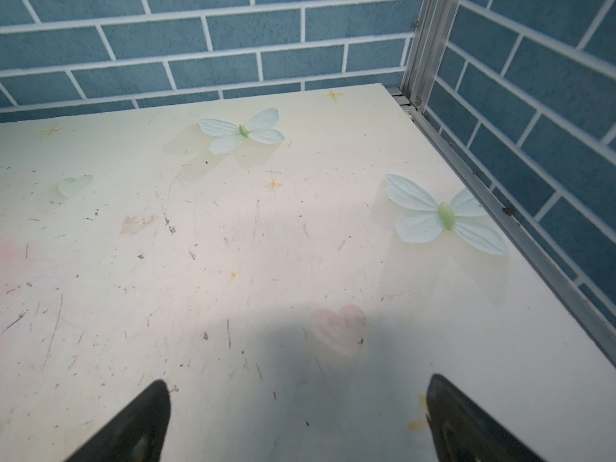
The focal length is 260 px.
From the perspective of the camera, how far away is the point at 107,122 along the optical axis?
0.338 meters

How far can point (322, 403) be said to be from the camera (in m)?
0.145

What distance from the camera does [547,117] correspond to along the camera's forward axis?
0.260 meters

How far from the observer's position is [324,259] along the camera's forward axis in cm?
20.7

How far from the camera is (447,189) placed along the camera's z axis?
10.26 inches

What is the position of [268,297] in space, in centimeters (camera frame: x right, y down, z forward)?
(-2.9, 4.6, 18.5)

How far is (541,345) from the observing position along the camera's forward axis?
0.170 metres

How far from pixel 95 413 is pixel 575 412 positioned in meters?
0.268

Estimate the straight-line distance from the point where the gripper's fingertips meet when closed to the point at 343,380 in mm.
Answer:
73

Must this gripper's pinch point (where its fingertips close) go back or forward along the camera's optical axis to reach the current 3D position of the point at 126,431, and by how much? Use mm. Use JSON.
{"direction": "back", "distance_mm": 26}

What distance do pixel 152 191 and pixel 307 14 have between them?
0.289 m

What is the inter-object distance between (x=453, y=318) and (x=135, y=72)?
0.456 m

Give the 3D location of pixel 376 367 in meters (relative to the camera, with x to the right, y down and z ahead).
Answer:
(0.041, 0.078, 0.158)

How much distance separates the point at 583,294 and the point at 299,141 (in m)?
0.304

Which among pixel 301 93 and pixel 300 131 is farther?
pixel 301 93

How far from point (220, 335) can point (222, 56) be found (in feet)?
1.158

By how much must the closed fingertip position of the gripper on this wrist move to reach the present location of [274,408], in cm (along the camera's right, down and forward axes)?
(-1.3, 4.0, 5.0)

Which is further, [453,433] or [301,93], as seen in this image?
[301,93]

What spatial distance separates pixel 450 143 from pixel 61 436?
1.592ft

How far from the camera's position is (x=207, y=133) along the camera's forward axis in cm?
32.1

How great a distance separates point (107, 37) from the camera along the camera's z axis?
12.57 inches

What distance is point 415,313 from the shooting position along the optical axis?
0.180 m

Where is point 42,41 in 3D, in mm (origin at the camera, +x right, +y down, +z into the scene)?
(-324, -216, 309)

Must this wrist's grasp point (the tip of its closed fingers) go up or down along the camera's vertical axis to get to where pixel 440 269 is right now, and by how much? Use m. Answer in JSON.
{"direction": "up", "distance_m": 0.027}

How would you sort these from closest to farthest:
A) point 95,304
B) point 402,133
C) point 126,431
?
point 126,431 < point 95,304 < point 402,133

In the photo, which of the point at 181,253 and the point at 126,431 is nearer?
the point at 126,431

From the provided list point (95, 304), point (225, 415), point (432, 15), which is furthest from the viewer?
point (432, 15)
